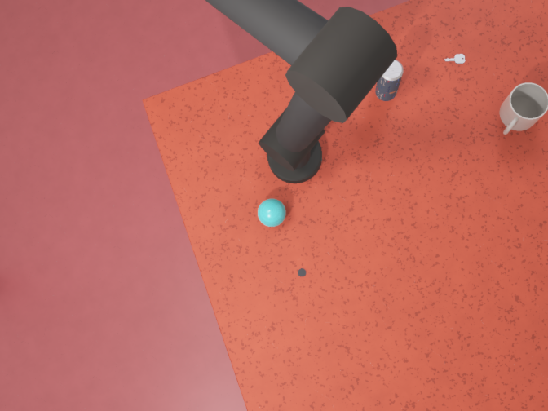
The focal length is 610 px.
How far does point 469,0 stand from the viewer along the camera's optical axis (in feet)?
5.011

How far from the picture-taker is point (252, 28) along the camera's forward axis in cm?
86.4

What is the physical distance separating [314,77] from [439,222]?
788mm

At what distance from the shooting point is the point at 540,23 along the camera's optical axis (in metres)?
1.500

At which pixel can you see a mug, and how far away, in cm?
(525, 105), 145.7 cm

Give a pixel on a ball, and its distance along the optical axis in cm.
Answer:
(271, 212), 139.2 cm

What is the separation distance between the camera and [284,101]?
59.58 inches

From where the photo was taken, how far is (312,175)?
1.451 m

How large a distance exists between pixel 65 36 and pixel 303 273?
4.947 ft

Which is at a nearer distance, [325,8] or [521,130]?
[521,130]

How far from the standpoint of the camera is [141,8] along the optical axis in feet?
7.705

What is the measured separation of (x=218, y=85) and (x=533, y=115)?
775 millimetres

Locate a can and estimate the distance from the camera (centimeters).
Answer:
(390, 81), 137.1 centimeters

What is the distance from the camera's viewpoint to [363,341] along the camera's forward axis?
4.534 ft

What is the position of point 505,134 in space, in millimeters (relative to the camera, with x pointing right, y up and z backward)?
(542, 167, -1410)

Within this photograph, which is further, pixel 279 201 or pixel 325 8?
pixel 325 8

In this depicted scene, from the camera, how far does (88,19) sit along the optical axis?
92.81 inches

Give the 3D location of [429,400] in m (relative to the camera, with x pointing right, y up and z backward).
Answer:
(0.346, -0.435, -1.345)

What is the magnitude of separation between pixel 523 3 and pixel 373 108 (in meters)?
0.469

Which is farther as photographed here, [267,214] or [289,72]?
[267,214]
